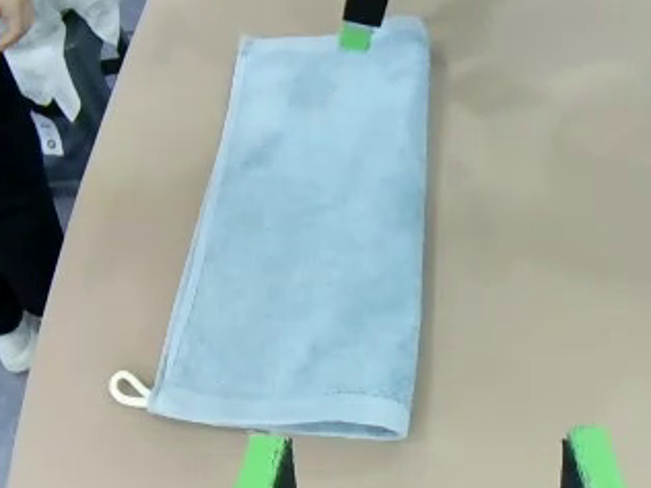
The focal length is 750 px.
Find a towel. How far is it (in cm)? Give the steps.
Location: (310, 235)
Opposite edges: (202, 209), (425, 233)
Size in the image = sqrt((425 - 202)**2 + (233 - 209)**2) = 224 px
Actual size ~ 16.8 cm
Depth = focal length * actual size / size in the image = 750 * 16.8 / 224 = 56.2 cm
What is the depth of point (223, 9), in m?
0.659
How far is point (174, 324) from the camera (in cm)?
49.4
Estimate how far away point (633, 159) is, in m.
0.571
